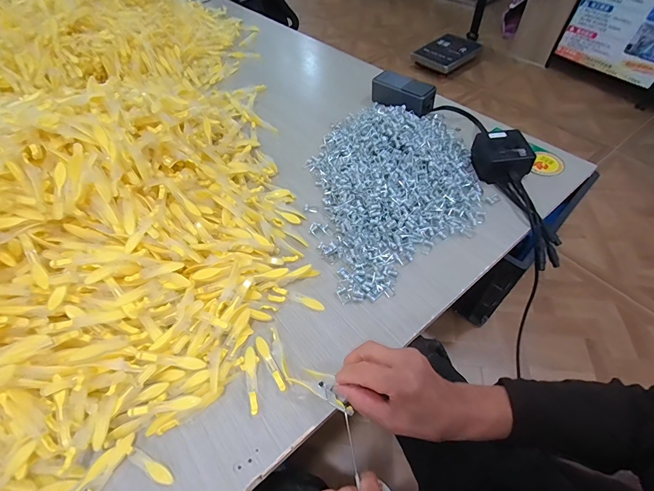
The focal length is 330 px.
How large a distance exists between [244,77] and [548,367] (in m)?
1.24

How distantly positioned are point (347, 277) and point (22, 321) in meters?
0.40

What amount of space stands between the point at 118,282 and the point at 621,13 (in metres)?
2.76

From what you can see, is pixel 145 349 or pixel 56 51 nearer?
pixel 145 349

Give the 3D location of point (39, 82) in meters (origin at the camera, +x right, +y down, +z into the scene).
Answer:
(-0.663, -0.376, 0.762)

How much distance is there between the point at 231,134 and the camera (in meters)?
0.64

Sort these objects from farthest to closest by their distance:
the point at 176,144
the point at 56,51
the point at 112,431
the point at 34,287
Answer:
the point at 56,51
the point at 176,144
the point at 34,287
the point at 112,431

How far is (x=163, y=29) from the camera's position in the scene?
34.16 inches

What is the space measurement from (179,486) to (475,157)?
610 mm

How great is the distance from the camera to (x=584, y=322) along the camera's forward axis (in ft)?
3.66

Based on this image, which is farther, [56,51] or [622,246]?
[622,246]

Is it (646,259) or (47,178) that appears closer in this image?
(47,178)

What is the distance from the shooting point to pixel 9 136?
1.432 ft

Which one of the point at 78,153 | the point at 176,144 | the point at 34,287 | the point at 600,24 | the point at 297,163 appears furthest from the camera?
the point at 600,24

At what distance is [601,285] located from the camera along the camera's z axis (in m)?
1.20

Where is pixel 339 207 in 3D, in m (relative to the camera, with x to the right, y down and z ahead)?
(0.019, -0.061, 0.524)

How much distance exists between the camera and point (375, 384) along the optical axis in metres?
0.30

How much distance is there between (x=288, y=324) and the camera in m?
0.43

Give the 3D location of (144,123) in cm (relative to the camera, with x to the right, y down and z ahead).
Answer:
(-30.3, -20.2, 54.9)

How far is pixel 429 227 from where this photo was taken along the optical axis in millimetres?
493

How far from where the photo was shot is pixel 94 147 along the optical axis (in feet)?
1.56

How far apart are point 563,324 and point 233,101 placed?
1.22 meters

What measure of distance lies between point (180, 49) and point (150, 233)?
63.8 centimetres
